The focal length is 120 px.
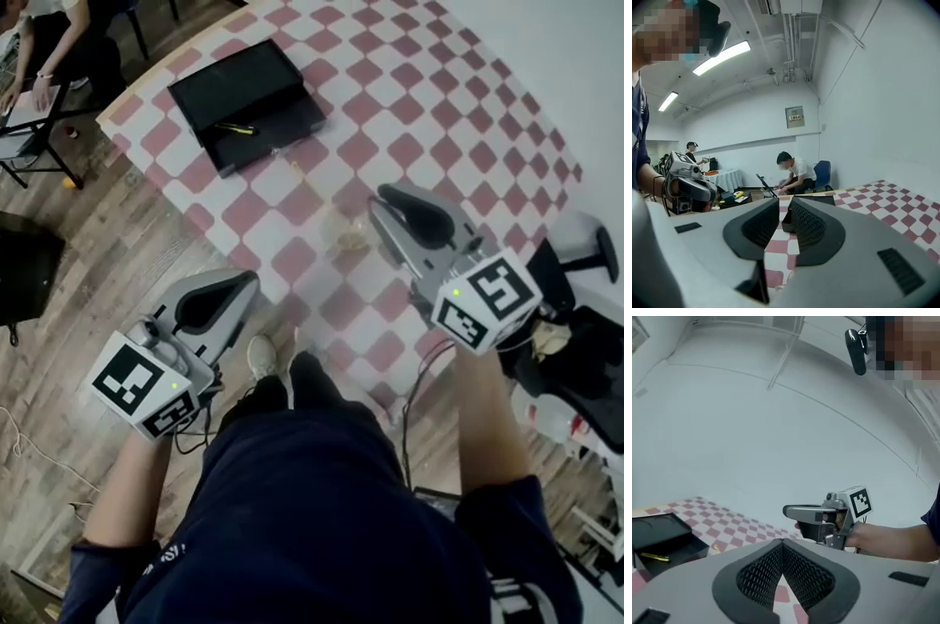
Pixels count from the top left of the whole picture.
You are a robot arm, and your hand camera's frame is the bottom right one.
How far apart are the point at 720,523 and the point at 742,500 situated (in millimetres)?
351

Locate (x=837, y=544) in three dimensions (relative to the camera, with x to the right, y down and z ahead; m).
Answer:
(0.113, 0.161, 0.225)

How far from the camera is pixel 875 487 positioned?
1261mm

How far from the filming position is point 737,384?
3.608 feet

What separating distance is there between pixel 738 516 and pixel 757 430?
2.568 ft

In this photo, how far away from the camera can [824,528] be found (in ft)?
0.82

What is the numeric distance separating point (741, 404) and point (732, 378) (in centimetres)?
39.2

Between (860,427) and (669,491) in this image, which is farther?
(860,427)

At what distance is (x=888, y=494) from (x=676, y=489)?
2438 millimetres

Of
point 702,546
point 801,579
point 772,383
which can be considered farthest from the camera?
point 772,383

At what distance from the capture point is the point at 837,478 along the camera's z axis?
3.860ft

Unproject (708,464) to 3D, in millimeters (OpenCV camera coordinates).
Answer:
(-708, -59, 988)

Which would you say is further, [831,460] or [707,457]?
[831,460]

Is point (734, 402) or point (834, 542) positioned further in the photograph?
point (734, 402)

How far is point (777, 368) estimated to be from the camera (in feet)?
3.83

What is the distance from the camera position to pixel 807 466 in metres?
1.13

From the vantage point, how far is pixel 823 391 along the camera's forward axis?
1256 millimetres

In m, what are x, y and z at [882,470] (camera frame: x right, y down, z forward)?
(1.221, -0.006, 1.303)

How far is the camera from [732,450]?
103.5cm

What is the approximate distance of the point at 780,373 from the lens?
119.5 cm

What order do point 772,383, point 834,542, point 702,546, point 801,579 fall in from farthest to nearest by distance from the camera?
point 772,383, point 702,546, point 834,542, point 801,579

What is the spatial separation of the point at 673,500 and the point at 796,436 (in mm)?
1375

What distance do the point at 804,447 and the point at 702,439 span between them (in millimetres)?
976
